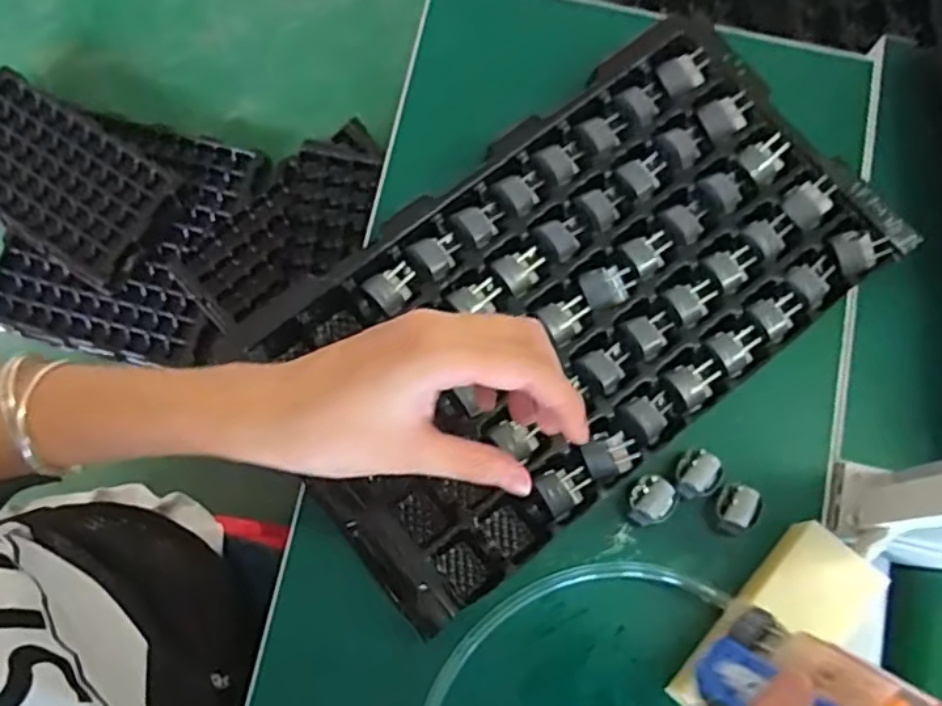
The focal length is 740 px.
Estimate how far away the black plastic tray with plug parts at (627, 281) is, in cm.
43.2
